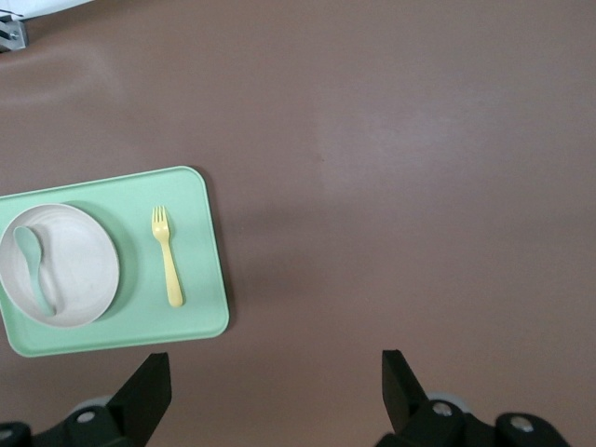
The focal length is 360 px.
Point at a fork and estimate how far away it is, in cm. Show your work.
Pixel: (160, 228)
Endpoints: (156, 206), (175, 306)
Apparent span = √((175 - 156)² + (306 - 206)²) = 102 px
True span ≈ 15.8 cm
Distance = focal length × true span / apparent span = 360 × 15.8 / 102 = 55.8 cm
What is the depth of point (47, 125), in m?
0.549
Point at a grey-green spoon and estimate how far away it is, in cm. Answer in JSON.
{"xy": [28, 241], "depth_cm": 55.4}
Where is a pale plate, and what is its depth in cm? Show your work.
Pixel: (79, 270)
Endpoints: (59, 204), (59, 327)
Apparent span = 327 - 204 = 123 px
True span ≈ 20.0 cm
Distance = focal length × true span / apparent span = 360 × 20.0 / 123 = 58.5 cm
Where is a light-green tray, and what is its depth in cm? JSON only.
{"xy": [140, 317], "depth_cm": 57.7}
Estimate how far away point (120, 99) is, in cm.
53.3
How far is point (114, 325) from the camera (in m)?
0.583
